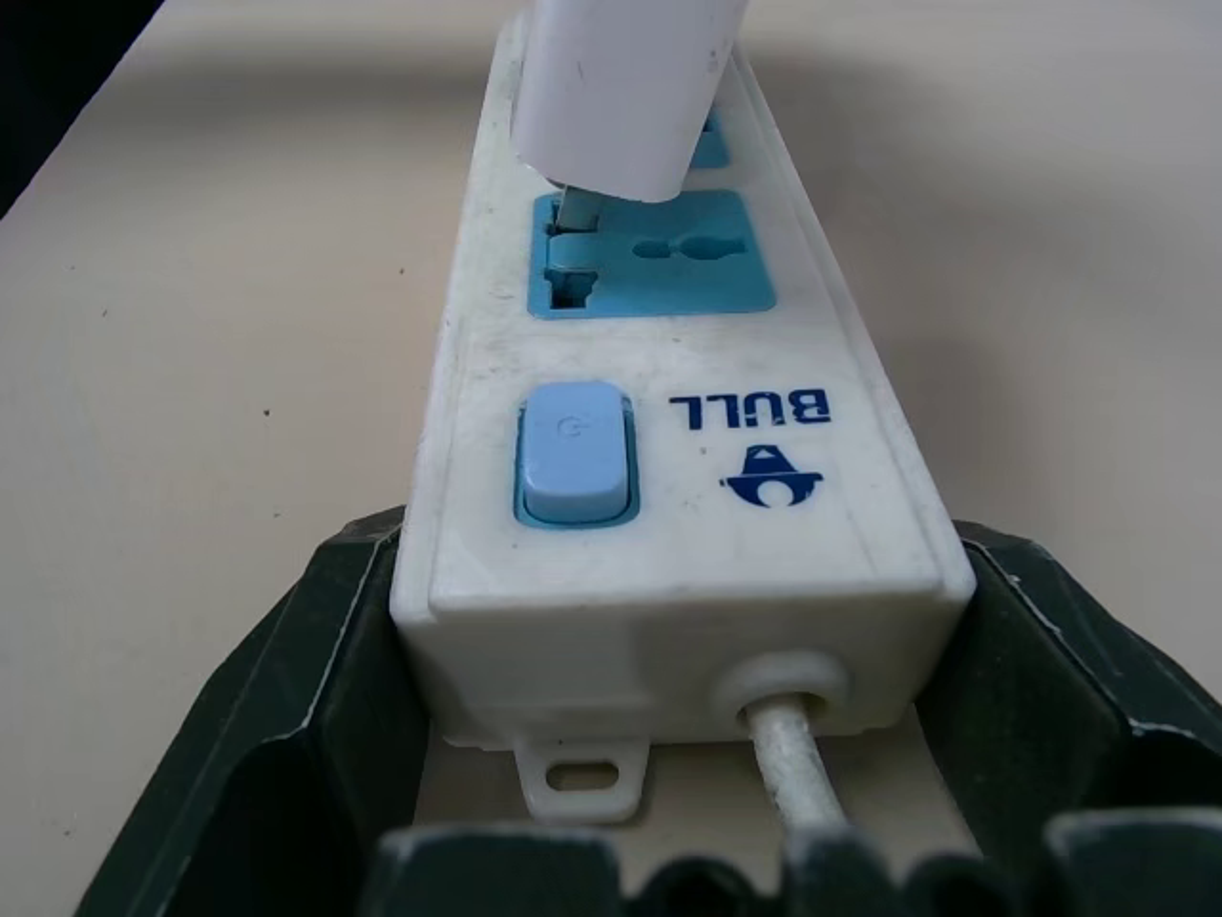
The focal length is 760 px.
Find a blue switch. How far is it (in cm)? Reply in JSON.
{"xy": [575, 449], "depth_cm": 7.6}
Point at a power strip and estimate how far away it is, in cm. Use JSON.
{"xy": [783, 558], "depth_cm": 7.0}
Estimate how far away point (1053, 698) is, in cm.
6.3
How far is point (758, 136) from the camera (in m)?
0.131
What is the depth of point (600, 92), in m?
0.082
